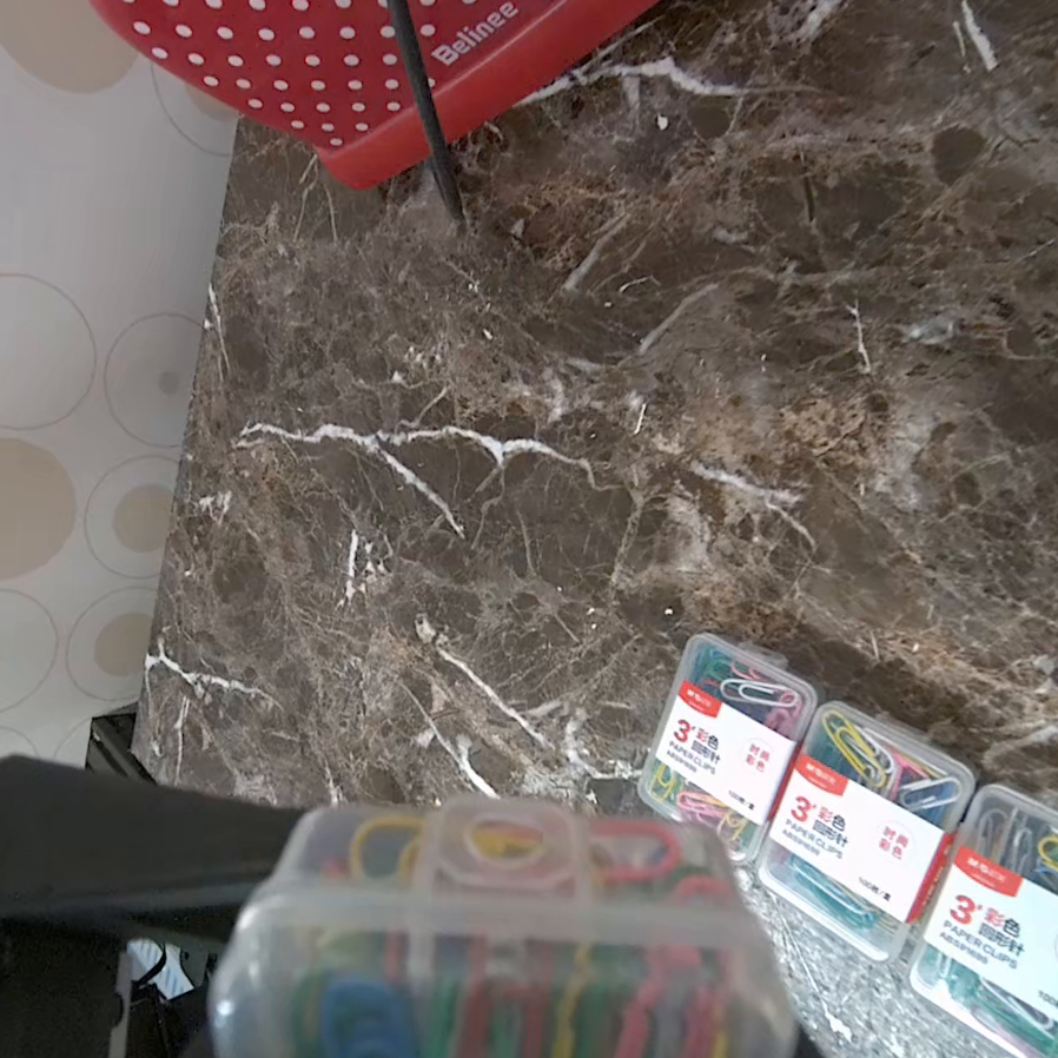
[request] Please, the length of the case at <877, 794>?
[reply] Roughly 0.070m at its longest.
